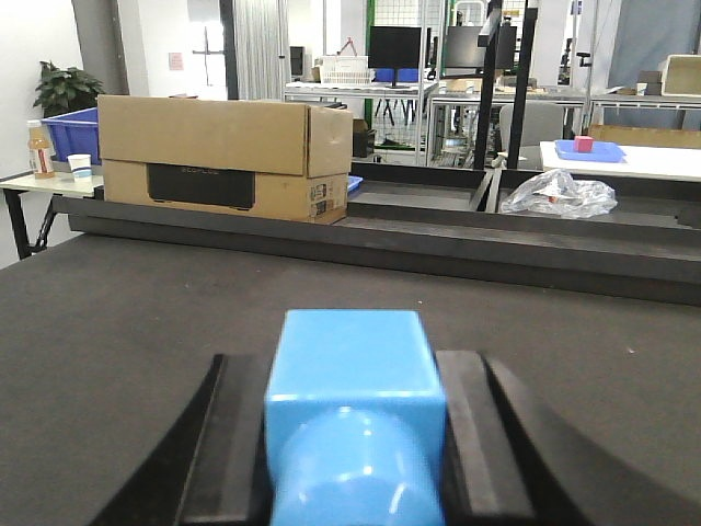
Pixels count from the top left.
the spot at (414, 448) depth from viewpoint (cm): 8
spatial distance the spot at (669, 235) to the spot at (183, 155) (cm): 95
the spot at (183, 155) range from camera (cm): 105
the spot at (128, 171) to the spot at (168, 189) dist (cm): 9
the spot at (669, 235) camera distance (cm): 105
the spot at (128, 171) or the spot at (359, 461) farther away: spot at (128, 171)
